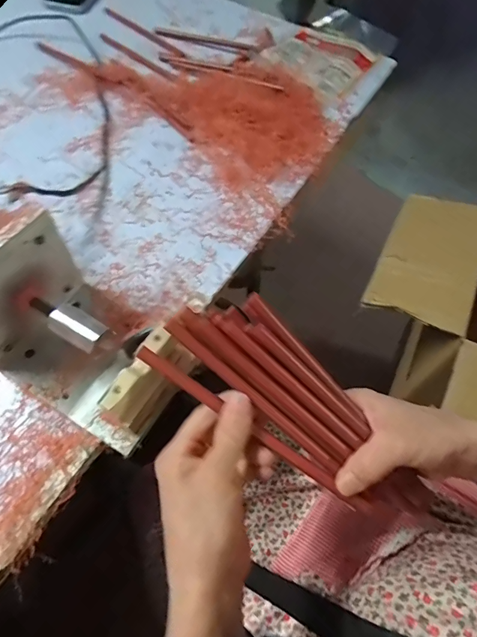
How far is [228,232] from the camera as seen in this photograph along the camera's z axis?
47.5cm

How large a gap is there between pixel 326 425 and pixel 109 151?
454 mm

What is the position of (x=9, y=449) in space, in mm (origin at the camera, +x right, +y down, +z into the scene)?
(-192, 109, 358)

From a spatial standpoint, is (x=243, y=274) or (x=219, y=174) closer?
(x=219, y=174)

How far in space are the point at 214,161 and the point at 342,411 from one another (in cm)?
37.5

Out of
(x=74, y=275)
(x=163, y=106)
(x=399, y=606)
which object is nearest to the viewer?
(x=399, y=606)

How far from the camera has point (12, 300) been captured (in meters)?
0.350

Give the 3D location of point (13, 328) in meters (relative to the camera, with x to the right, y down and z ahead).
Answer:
(-0.197, 0.008, 0.365)

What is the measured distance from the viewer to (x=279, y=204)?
503 mm

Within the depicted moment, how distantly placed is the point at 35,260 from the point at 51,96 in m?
0.376

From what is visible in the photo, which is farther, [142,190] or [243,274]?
[243,274]

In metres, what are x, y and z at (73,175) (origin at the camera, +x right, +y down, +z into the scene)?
(-0.210, -0.183, 0.509)

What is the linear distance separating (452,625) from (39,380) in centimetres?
37.2

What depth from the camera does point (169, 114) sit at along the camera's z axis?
22.29 inches

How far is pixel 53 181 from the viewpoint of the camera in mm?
504

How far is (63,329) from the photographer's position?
1.101 feet

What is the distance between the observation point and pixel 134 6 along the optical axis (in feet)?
2.349

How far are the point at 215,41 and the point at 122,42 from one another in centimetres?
15.6

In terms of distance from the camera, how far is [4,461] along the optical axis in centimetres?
35.4

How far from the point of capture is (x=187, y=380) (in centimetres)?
29.5

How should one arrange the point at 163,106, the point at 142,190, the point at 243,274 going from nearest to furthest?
the point at 142,190
the point at 163,106
the point at 243,274

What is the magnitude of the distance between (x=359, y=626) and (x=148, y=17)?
35.61 inches

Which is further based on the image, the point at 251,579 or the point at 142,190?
the point at 142,190
